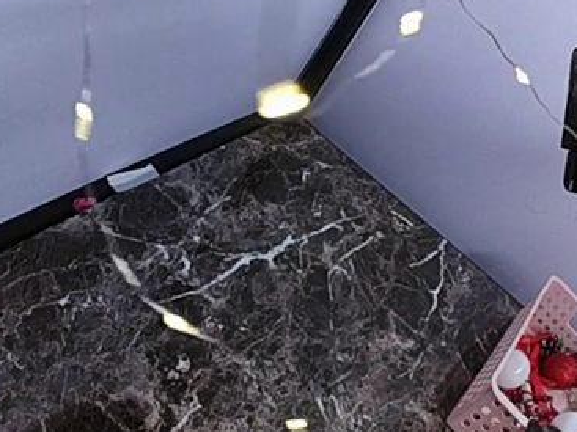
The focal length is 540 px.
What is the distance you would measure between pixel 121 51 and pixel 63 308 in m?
0.219

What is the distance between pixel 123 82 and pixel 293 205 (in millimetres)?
264

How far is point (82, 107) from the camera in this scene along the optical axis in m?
0.442

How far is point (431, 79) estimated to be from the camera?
0.762 metres

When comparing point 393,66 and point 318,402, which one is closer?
point 318,402

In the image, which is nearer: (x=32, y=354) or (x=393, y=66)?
(x=32, y=354)

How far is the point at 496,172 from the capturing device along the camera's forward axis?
0.764 metres

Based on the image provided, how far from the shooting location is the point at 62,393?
359 mm

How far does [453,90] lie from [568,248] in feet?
0.988

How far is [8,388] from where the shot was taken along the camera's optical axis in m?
0.339

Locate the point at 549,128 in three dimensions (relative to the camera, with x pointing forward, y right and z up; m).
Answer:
(0.698, 0.371, 0.122)

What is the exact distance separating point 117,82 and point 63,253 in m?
0.158

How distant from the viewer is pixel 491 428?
472mm

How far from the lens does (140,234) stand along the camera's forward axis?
503mm

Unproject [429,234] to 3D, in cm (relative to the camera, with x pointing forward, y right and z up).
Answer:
(75.2, 20.1, -2.8)

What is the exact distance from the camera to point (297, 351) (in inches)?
19.52

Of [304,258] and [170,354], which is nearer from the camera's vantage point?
[170,354]

